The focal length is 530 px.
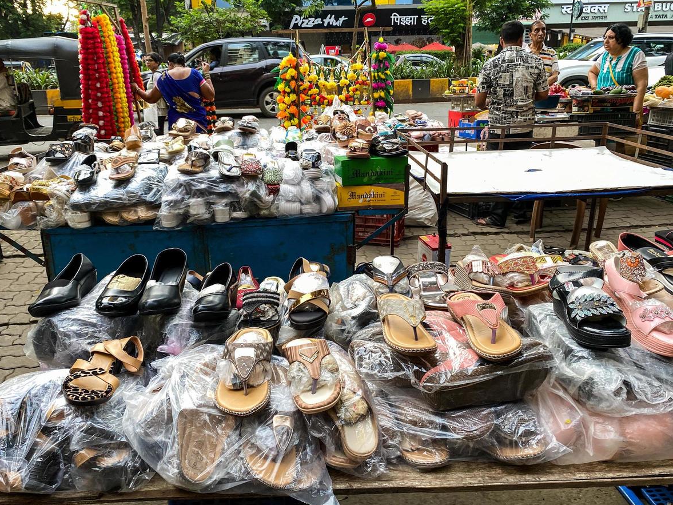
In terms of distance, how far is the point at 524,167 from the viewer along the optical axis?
4294 mm

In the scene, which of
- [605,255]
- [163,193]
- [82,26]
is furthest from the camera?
[82,26]

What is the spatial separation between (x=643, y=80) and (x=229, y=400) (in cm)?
571

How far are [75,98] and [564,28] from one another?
27810 millimetres

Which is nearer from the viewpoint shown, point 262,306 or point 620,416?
point 620,416

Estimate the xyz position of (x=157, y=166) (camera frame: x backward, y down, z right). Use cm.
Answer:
(-348, -56, -117)

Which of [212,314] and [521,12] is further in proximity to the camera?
[521,12]

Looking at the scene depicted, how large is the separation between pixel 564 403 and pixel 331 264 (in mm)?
2149

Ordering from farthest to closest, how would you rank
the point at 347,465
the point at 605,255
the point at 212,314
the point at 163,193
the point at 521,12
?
the point at 521,12, the point at 163,193, the point at 605,255, the point at 212,314, the point at 347,465

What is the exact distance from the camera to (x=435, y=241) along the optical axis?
3829mm

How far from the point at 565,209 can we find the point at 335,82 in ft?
10.6

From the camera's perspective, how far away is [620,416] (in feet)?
5.25

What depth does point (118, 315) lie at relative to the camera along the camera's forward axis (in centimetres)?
196

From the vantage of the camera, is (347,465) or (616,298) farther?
(616,298)

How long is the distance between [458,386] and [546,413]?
12.3 inches

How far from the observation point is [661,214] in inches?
230

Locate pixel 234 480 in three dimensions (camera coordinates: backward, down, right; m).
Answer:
(-1.49, 0.64, -0.29)

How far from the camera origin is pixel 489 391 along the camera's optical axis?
1.62 meters

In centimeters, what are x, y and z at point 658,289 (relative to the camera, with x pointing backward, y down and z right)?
(-202, 14, 122)

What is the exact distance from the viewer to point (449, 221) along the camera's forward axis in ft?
19.2

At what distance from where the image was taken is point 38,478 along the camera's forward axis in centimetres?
149

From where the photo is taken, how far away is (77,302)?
2.03 metres

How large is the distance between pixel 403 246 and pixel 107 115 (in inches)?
140
